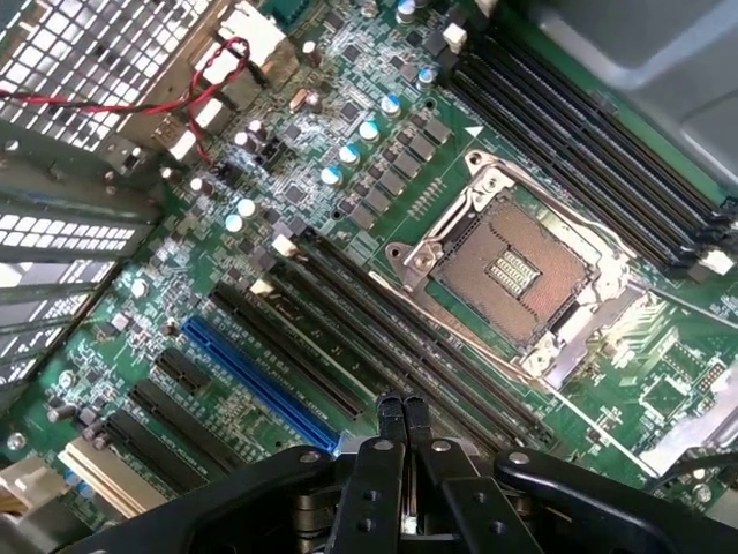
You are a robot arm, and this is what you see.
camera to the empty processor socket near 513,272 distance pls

The camera is 20.7 cm from the empty processor socket near 513,272.

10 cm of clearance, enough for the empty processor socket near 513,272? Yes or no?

yes

